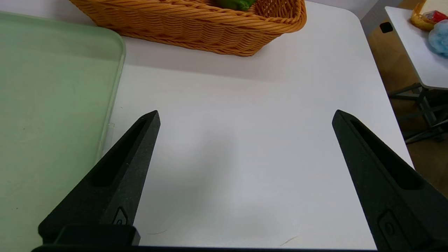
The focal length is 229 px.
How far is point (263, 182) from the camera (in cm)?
26.0
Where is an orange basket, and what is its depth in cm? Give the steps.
Pixel: (196, 28)
Endpoints: (107, 28), (302, 28)
Apparent size = 302 - 107 = 195 px
Actual size ≈ 24.5 cm
Depth = focal length × actual size / apparent size = 229 × 24.5 / 195 = 28.8 cm
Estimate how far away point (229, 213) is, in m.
0.24
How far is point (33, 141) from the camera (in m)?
0.23
